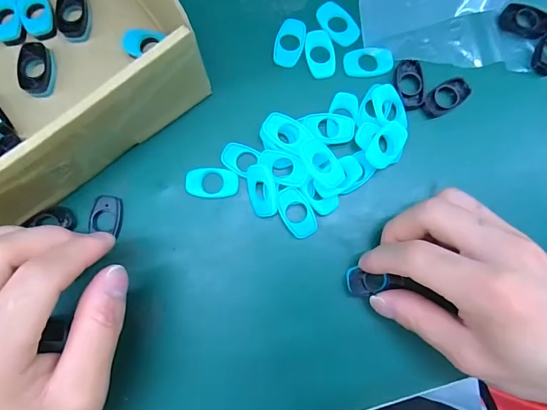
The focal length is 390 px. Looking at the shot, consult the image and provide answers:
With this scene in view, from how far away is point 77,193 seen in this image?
0.242 m

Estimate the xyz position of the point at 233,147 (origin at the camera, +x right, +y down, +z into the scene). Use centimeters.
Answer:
(-2.5, -3.7, 24.8)

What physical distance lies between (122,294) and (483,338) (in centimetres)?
17.2

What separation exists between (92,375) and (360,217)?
0.545ft

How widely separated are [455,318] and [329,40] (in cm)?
18.8

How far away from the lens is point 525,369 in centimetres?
17.0

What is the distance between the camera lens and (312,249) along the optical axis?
243mm

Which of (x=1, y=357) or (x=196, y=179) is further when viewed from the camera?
(x=196, y=179)

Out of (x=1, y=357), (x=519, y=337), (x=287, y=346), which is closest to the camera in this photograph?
(x=1, y=357)

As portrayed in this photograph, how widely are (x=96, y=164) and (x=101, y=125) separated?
4.4 cm

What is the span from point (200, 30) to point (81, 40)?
0.077m

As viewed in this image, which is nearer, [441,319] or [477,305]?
[477,305]

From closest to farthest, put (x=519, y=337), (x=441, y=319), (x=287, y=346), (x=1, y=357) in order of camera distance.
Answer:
(x=1, y=357)
(x=519, y=337)
(x=441, y=319)
(x=287, y=346)

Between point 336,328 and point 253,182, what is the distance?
0.339 feet

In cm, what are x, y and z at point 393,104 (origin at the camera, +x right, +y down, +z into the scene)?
(7.9, -6.6, 25.4)

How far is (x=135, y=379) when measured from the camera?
23.3 cm

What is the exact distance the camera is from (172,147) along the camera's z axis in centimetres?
25.2

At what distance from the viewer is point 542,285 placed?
170 millimetres

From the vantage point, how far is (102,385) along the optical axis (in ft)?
0.563

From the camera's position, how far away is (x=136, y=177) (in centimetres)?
25.0

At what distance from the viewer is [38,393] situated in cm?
15.4

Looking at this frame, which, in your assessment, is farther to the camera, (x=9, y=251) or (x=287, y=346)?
(x=287, y=346)

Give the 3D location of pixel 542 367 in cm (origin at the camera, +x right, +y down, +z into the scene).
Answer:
(11.6, 7.0, 16.7)
